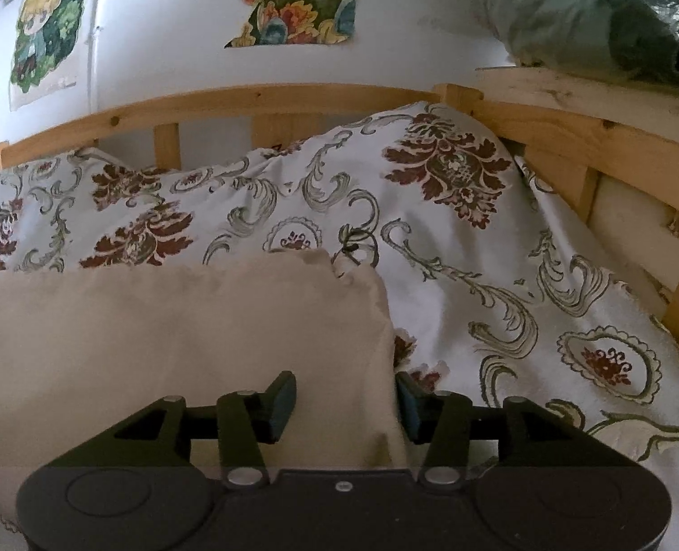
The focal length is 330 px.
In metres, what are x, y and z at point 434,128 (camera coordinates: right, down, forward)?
(0.121, -0.191, 0.392)

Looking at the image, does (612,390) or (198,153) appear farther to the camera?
(198,153)

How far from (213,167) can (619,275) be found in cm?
56.3

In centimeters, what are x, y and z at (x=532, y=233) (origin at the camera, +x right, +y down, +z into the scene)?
(19.5, -4.6, 30.0)

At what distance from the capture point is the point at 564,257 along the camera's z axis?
0.794 ft

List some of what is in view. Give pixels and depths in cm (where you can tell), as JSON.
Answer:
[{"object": "large beige garment", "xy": [183, 330]}, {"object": "wooden bed rail", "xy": [295, 101], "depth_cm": 51.5}]

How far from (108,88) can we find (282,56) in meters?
0.371

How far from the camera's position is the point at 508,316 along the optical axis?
22.5cm

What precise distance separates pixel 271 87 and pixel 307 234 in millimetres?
333

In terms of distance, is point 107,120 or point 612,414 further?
point 107,120

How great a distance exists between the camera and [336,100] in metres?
0.519

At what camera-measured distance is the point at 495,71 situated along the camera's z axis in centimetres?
45.8

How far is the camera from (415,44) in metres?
0.530

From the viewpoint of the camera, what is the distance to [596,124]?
24.0 cm

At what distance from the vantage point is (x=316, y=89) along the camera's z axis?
0.509 meters

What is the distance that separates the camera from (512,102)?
0.418 meters

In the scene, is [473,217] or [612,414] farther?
[473,217]

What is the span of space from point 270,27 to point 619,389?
0.704 meters
